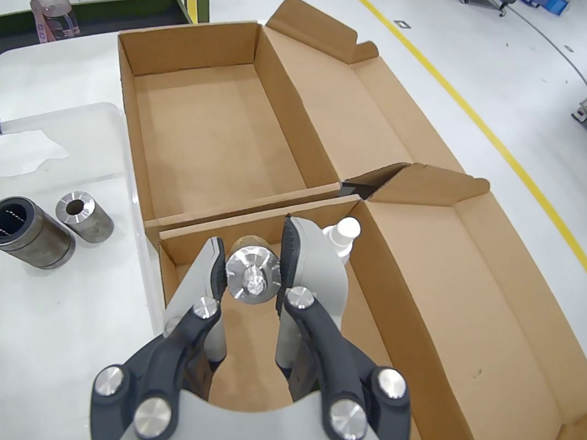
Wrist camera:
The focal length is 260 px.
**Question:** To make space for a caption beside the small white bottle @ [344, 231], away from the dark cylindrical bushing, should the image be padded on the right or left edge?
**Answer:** right

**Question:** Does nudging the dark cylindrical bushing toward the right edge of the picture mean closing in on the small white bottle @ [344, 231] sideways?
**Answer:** yes

